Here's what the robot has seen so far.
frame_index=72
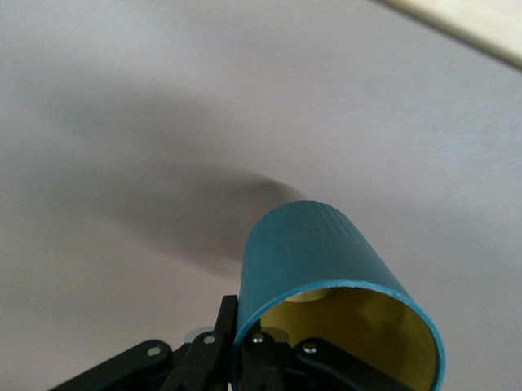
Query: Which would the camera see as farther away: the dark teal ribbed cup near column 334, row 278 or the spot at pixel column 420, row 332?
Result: The spot at pixel column 420, row 332
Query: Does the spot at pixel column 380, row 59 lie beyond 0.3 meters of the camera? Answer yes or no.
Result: No
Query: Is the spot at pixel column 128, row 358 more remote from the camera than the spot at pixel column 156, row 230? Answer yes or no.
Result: No
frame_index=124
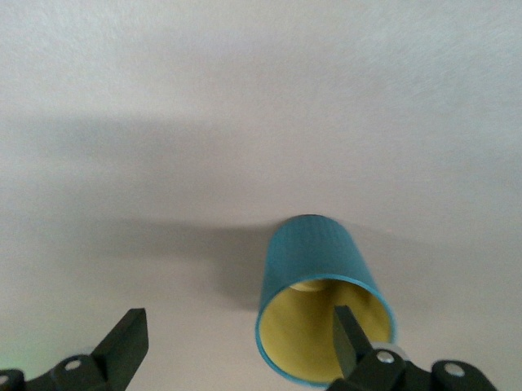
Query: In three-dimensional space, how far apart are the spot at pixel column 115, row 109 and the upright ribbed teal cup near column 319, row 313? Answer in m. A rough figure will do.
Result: Around 0.22 meters
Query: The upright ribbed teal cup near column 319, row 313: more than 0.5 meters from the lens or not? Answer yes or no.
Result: No
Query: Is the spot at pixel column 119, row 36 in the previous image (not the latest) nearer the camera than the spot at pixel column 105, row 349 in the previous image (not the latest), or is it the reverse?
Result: The spot at pixel column 119, row 36 in the previous image (not the latest)
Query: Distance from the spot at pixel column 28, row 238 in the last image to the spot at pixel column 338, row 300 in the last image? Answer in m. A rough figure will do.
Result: Around 0.28 meters
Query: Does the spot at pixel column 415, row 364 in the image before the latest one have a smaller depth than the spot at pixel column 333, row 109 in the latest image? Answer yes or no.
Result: Yes
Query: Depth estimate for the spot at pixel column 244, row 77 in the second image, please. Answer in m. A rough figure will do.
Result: Around 0.23 meters
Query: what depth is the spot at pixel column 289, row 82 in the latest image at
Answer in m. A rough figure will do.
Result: Around 0.22 meters
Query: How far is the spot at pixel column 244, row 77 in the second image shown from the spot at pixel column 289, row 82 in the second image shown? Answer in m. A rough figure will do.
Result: Around 0.03 meters
